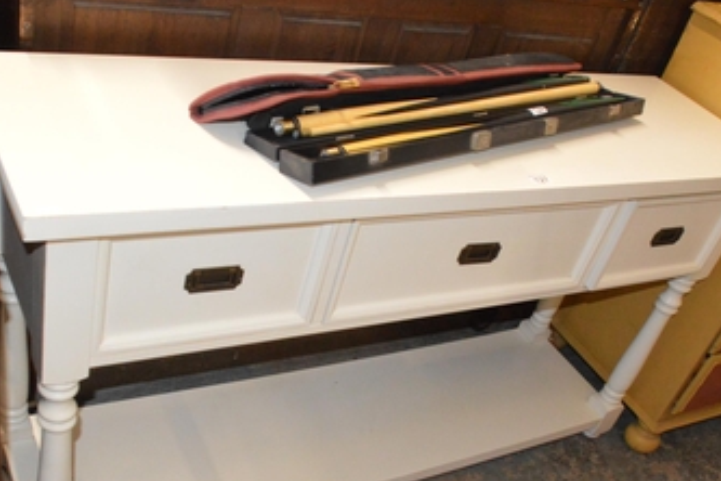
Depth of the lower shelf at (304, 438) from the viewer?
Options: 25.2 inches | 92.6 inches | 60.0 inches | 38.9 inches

92.6 inches

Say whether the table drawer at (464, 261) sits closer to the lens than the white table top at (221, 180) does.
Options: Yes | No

No

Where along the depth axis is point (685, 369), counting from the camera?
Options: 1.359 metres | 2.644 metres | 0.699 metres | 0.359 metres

2.644 metres

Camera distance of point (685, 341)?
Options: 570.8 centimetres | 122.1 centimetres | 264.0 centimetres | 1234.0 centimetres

264.0 centimetres

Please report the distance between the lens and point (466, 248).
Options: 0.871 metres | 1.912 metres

1.912 metres

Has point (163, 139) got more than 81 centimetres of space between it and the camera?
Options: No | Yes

Yes

